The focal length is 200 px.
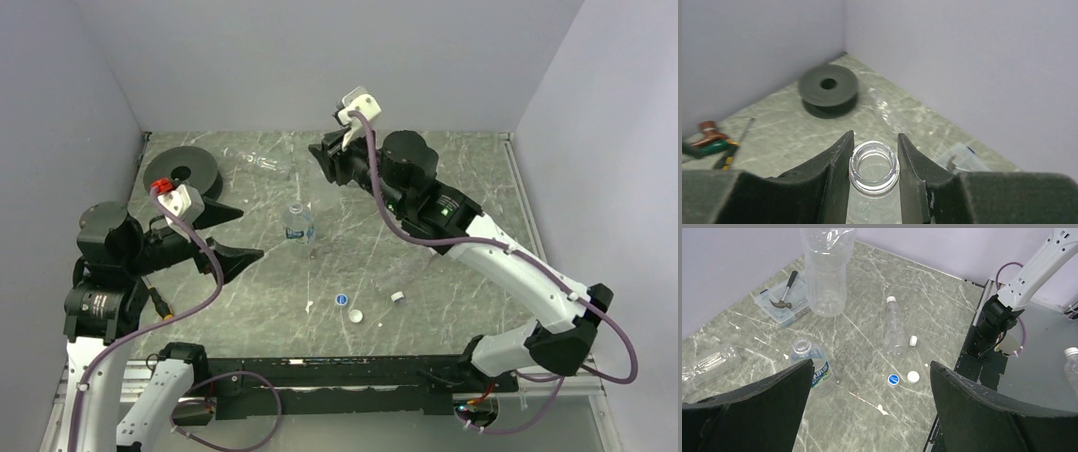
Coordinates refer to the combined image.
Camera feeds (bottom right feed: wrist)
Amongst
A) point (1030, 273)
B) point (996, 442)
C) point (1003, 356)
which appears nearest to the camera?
point (996, 442)

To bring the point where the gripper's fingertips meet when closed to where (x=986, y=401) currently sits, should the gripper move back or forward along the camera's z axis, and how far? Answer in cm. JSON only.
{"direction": "back", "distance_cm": 7.0}

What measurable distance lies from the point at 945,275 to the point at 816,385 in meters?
0.65

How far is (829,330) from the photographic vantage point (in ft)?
2.00

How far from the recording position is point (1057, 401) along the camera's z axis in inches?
20.55

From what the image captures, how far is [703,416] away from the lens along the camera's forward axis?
0.186 ft

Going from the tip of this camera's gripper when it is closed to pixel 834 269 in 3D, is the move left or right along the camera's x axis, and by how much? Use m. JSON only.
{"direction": "left", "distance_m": 0.048}

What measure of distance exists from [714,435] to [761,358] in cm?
55.4

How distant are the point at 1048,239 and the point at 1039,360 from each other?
34.9 cm

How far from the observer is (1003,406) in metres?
0.07

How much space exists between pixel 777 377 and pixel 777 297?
595 millimetres

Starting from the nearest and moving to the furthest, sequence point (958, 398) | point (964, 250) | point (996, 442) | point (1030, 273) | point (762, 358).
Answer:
point (996, 442)
point (958, 398)
point (1030, 273)
point (762, 358)
point (964, 250)

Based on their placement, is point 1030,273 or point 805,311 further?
point 805,311

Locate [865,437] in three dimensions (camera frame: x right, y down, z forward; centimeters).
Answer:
(-3.1, 21.5, 45.0)

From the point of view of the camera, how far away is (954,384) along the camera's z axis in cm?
10.3

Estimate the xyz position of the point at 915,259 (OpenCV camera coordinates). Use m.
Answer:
(0.161, -0.361, 0.893)

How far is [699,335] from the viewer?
1.881 feet

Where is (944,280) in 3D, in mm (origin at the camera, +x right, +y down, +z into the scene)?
(254, -237, 782)

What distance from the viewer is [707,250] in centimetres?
53.4

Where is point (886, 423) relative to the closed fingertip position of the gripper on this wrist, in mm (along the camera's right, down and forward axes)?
(21, 175, 320)

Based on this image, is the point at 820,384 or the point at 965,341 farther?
the point at 965,341

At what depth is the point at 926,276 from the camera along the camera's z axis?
2.594 ft

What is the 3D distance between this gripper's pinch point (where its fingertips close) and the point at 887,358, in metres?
0.42

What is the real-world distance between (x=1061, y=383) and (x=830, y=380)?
0.62 metres

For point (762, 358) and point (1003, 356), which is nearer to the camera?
point (762, 358)

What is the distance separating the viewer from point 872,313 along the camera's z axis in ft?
2.17

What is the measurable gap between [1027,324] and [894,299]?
1.498 feet
